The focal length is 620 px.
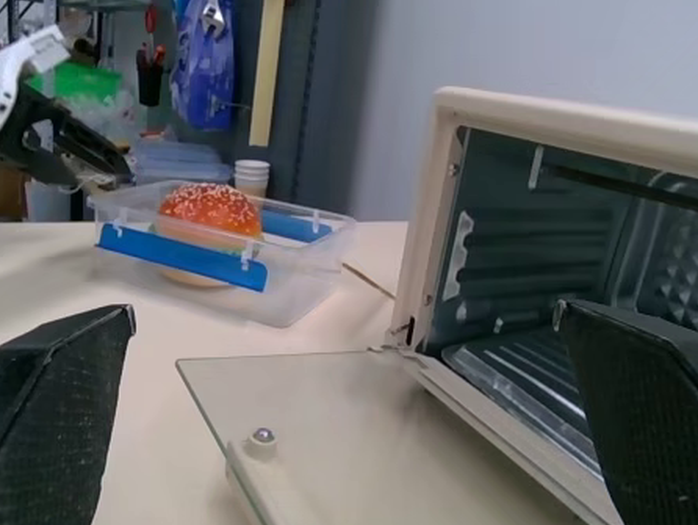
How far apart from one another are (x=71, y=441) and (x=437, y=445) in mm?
306

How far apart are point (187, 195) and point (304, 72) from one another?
0.603 m

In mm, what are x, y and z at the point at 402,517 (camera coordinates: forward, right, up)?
(294, 26, -123)

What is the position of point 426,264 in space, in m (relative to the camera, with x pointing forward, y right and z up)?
(0.369, 0.045, -0.001)

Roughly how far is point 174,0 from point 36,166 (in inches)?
32.16

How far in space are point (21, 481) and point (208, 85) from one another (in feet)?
3.881

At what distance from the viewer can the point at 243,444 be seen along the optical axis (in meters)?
0.279

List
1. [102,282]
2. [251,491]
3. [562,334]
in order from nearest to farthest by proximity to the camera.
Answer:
[562,334] < [251,491] < [102,282]

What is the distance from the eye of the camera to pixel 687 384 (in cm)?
7.1

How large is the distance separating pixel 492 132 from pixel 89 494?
325 mm

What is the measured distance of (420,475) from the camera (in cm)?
32.8

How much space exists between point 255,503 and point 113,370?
0.568ft

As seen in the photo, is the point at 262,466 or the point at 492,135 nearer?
the point at 262,466

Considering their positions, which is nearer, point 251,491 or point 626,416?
point 626,416

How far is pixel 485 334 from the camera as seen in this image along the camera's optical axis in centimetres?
41.1

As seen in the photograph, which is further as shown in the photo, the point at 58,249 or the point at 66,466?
the point at 58,249

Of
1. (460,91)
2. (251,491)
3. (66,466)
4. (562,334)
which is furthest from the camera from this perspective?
(460,91)

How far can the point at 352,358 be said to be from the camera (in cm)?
45.9

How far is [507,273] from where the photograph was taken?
1.334ft

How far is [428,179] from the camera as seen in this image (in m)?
0.367

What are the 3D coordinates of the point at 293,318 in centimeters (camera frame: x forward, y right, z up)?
(49.3, -4.5, -4.5)

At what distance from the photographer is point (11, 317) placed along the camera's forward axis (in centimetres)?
43.0

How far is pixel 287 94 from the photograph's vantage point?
108.3cm
